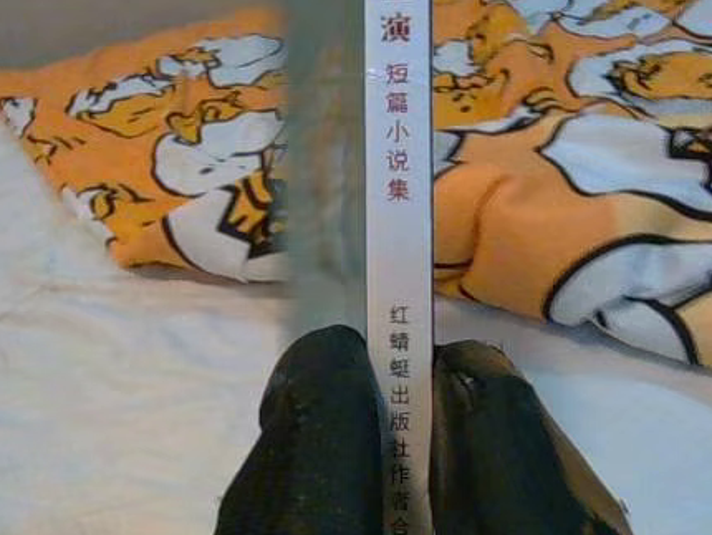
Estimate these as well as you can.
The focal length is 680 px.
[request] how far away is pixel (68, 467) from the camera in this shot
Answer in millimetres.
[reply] about 352 mm
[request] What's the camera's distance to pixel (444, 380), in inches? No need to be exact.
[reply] about 3 in
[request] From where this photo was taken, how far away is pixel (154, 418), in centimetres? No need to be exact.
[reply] about 37 cm
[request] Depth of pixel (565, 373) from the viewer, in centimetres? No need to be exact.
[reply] about 34 cm
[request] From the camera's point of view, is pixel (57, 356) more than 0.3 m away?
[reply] yes
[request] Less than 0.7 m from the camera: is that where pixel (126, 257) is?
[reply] yes
